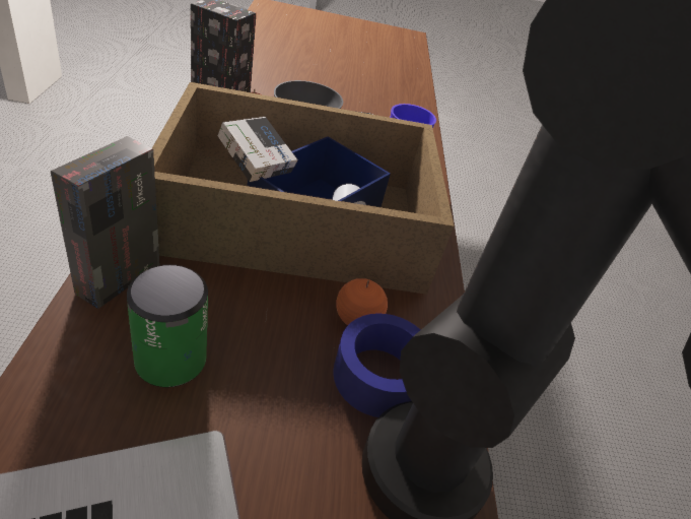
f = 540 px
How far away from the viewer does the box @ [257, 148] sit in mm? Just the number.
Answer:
725
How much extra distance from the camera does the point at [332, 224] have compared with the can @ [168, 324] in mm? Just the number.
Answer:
168
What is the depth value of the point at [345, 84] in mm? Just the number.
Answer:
1197
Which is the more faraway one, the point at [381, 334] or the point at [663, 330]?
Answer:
point at [663, 330]
